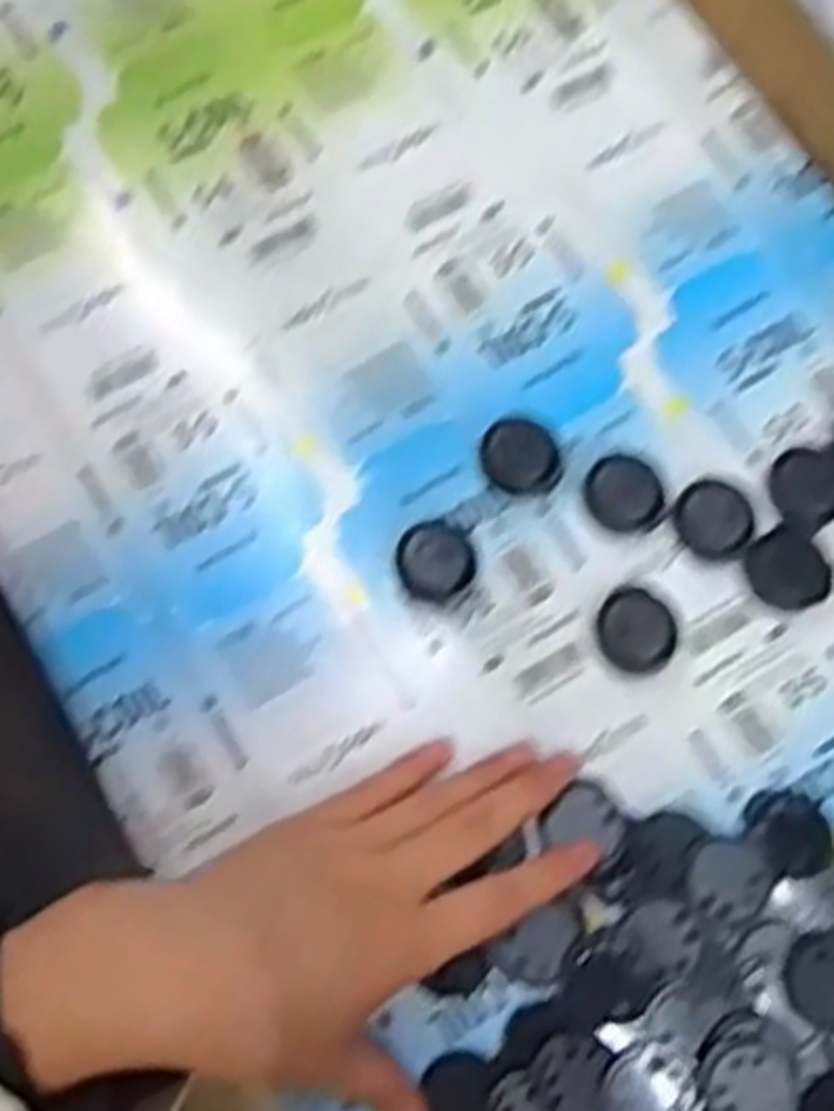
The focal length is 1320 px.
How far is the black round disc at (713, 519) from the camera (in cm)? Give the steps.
Endpoints: (672, 519), (755, 519)
Real size ≈ 3.0 cm
Size in the image = 755 - 672 = 83 px
Distance = focal length × real size / size in the image = 1320 × 3.0 / 83 = 47.7 cm
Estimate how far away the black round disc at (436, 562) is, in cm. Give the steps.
Endpoints: (438, 519), (438, 605)
Real size ≈ 3.0 cm
Size in the image = 605 - 519 = 86 px
Distance = focal length × real size / size in the image = 1320 × 3.0 / 86 = 46.0 cm
